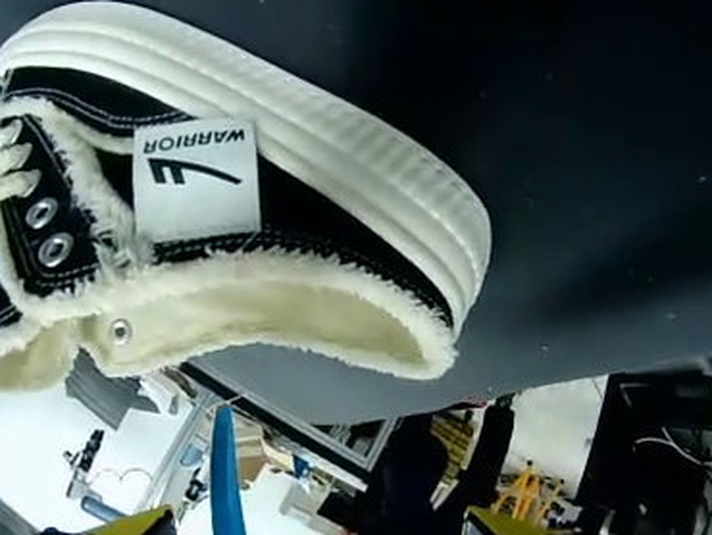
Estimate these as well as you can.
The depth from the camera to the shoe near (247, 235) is 10.6cm.
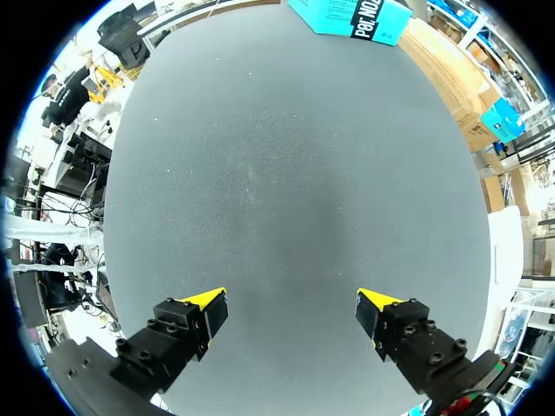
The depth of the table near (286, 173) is 20.5cm.
